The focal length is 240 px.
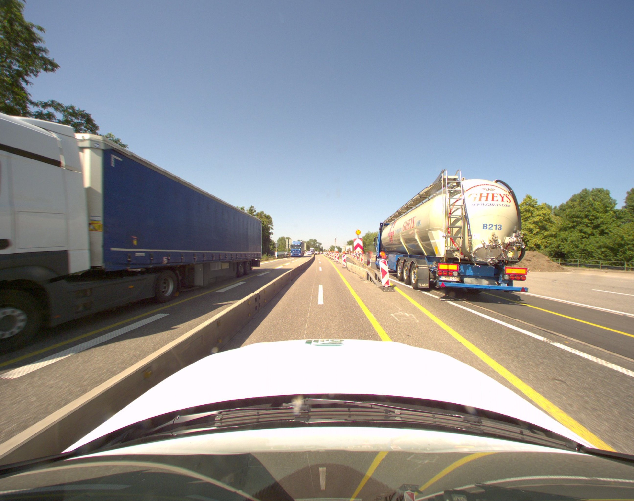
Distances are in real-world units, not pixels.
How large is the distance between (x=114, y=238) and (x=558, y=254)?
45.8 m

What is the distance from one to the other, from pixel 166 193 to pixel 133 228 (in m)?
1.70

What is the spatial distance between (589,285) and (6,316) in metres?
19.8

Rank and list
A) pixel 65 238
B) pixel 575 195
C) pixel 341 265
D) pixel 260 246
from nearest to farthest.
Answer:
pixel 65 238, pixel 260 246, pixel 341 265, pixel 575 195

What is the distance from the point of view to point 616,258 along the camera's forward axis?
25.7 meters

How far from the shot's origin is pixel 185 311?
621 cm

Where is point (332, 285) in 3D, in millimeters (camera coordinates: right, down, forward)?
(484, 1598, 10584)

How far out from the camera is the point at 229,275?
39.8 ft

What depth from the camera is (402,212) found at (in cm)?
1377

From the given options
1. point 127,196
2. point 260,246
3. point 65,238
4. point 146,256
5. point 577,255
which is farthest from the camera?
point 577,255

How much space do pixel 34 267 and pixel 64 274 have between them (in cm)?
42

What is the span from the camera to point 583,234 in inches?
1153

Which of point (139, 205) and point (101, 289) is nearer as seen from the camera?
point (101, 289)

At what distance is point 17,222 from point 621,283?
21.9 metres

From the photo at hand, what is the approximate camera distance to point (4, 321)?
3.65 metres

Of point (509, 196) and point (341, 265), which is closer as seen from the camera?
point (509, 196)

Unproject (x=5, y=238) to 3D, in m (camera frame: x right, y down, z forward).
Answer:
(-4.76, -0.15, 3.57)

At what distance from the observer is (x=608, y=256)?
26497mm

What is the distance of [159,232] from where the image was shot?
6.87m

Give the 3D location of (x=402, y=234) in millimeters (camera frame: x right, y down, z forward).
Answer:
(3914, -699, 11452)

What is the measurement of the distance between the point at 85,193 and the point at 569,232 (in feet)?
149

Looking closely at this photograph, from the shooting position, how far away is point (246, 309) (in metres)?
5.09

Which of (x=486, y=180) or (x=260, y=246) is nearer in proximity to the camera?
(x=486, y=180)
